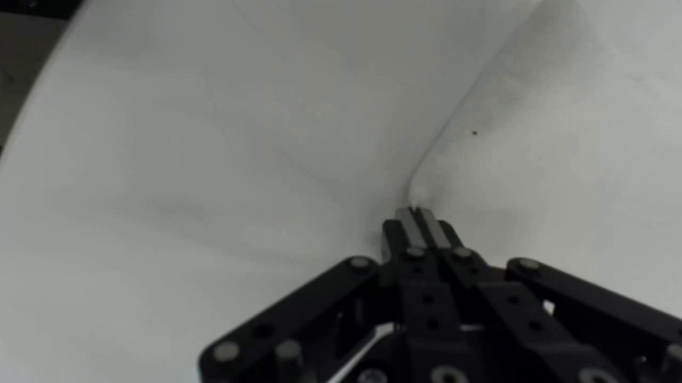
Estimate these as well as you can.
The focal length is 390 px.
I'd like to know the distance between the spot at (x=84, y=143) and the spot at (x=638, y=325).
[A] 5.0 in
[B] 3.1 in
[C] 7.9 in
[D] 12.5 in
[C]
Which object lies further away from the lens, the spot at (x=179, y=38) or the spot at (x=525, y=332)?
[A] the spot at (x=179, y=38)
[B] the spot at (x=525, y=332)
[A]
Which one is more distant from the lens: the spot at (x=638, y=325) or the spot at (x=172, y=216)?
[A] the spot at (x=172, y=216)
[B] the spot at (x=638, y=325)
[A]
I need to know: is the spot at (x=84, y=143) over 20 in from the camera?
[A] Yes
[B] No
[B]
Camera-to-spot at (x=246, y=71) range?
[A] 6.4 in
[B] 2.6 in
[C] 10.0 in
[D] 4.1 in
[A]
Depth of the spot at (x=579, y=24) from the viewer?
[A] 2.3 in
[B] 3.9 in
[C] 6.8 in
[C]
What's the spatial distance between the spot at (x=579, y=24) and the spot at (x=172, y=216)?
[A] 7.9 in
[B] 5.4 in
[A]
